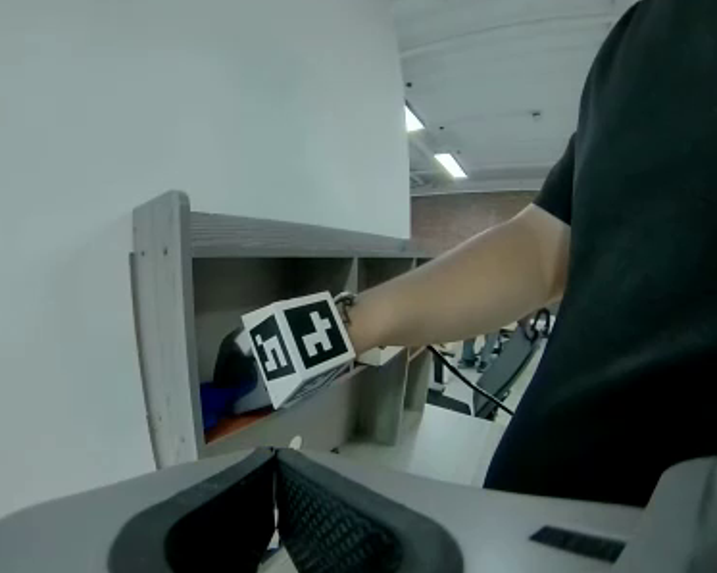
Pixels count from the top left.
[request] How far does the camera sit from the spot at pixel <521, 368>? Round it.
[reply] 46 inches
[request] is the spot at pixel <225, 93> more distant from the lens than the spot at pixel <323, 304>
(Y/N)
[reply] Y
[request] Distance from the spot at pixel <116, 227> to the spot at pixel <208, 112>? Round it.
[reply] 9 inches
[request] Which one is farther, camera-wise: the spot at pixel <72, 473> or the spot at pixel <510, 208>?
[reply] the spot at pixel <510, 208>
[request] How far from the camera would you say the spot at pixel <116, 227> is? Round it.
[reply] 11 inches
